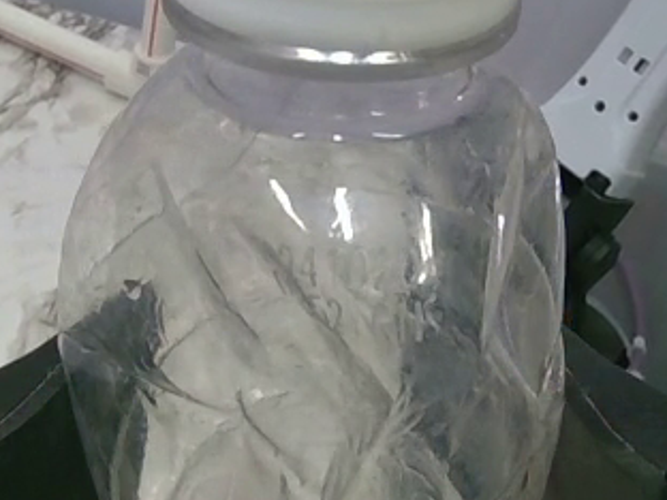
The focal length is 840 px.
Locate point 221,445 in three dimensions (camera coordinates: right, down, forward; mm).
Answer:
(-10, 18, 78)

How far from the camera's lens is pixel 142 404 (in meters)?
0.083

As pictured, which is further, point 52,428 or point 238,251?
point 52,428

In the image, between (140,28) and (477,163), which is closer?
(477,163)

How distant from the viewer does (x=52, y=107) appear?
623mm

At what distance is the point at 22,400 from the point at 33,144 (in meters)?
0.530

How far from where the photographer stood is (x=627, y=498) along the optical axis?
0.075m

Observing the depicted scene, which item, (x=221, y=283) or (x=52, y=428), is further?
(x=52, y=428)

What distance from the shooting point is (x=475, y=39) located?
0.068 metres

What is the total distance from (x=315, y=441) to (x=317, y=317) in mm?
11

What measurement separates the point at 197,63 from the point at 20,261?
1.559ft

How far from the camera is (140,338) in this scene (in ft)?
0.263

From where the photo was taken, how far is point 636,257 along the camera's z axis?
0.671 m

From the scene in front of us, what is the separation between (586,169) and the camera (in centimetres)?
45.1

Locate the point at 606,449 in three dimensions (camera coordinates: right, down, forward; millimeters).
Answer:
(26, 19, 81)

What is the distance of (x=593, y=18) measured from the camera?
73.2 cm

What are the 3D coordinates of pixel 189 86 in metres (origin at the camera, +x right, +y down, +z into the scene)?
(-0.013, -0.015, 0.078)

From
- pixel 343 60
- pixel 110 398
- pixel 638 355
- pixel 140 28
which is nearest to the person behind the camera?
pixel 343 60

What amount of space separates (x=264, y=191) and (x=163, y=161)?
0.039 ft

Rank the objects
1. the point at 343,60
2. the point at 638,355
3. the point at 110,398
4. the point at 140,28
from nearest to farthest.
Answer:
the point at 343,60, the point at 110,398, the point at 638,355, the point at 140,28

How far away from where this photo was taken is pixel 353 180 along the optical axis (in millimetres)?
71
